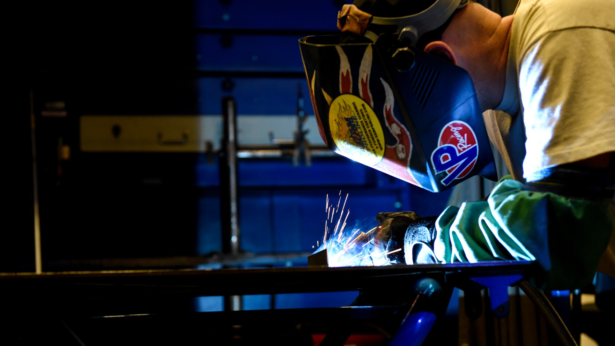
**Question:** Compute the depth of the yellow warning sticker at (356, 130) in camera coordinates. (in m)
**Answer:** 1.39

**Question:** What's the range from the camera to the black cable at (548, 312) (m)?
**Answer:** 1.41

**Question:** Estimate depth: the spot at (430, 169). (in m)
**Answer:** 1.34

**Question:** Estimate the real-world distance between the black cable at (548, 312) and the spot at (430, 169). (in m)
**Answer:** 0.43

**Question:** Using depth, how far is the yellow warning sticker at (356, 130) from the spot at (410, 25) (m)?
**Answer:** 0.26

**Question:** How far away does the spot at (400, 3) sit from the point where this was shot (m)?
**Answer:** 1.38

